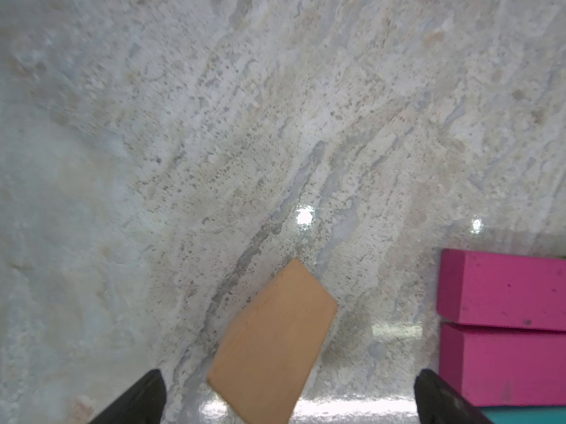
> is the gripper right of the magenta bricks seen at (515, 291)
No
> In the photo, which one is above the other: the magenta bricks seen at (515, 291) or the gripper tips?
The magenta bricks seen at (515, 291)
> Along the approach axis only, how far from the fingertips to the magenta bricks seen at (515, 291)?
Approximately 2.5 centimeters
